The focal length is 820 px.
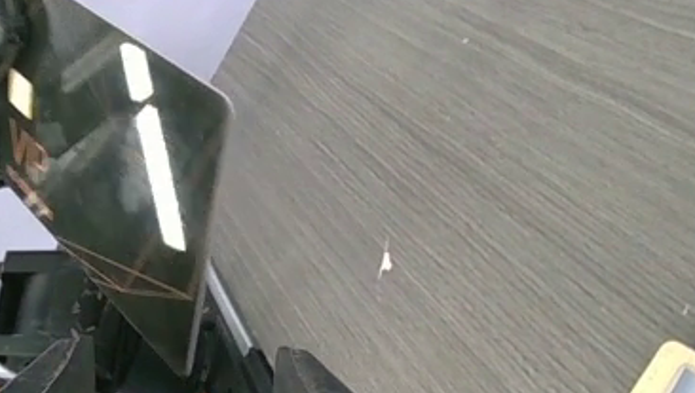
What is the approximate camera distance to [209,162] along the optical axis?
145 millimetres

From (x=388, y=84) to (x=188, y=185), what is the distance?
1.219ft

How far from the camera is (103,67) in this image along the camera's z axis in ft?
0.516

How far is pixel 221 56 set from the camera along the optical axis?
2.535 ft

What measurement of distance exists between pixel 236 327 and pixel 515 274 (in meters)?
0.220

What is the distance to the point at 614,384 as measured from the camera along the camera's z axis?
0.329 metres

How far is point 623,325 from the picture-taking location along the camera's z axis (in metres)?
0.336

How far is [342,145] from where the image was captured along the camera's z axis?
52.3 centimetres

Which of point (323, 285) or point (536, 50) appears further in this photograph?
point (323, 285)

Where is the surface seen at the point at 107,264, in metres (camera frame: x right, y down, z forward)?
(-0.048, 0.014, 0.158)

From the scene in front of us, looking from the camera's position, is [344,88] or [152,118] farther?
[344,88]

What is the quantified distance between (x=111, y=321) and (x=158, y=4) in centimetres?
35.8

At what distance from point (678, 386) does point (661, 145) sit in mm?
108

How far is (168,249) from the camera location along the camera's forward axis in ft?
0.483

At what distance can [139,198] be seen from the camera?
15.2cm

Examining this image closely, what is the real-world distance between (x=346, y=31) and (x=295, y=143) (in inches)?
3.21

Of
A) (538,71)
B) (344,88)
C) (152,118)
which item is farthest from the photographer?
(344,88)

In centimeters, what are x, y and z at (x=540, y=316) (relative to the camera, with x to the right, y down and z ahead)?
(7.9, 5.2, 36.6)

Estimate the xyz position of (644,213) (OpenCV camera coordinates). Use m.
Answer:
(0.114, 0.008, 0.350)

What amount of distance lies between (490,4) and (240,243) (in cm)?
22.8

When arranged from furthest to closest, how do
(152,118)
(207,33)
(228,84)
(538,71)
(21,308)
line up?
1. (207,33)
2. (228,84)
3. (21,308)
4. (538,71)
5. (152,118)

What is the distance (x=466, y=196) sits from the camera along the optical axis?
0.427 meters
